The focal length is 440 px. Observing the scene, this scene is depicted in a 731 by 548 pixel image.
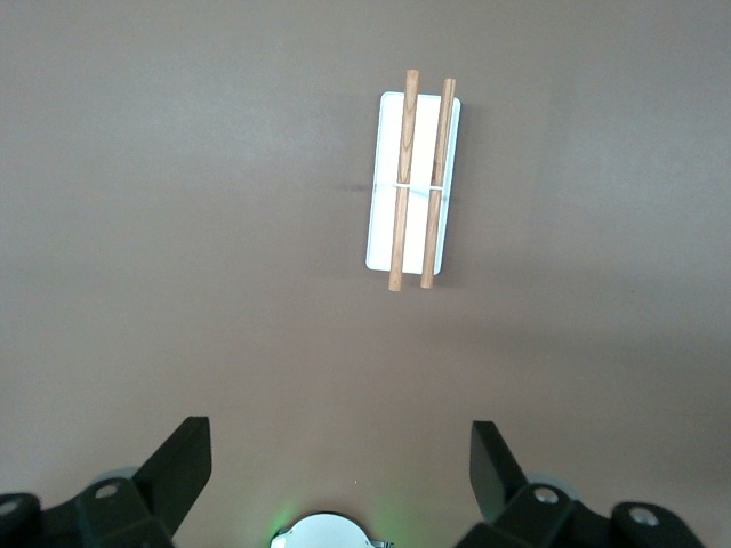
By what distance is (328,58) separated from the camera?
587 millimetres

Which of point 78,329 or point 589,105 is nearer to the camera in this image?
point 589,105

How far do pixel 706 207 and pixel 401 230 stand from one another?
1.428 ft

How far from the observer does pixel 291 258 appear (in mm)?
642

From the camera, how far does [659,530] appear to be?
0.093 metres

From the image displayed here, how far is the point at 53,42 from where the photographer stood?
59.9cm

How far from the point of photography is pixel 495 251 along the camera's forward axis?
0.627 meters

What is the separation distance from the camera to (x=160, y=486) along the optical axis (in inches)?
4.62

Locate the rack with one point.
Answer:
[412, 184]

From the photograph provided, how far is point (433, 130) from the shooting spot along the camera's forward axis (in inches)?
23.38

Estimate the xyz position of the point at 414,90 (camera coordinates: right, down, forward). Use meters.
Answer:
(0.048, -0.200, 0.470)

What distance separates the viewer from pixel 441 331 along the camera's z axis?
652 mm

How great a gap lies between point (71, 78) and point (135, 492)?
692 millimetres

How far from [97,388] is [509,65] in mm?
773

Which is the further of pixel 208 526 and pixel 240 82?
pixel 208 526

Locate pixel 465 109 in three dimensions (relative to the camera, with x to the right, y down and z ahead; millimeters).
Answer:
(129, -228, 592)

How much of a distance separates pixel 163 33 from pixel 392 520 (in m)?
0.796

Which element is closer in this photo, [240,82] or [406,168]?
[406,168]
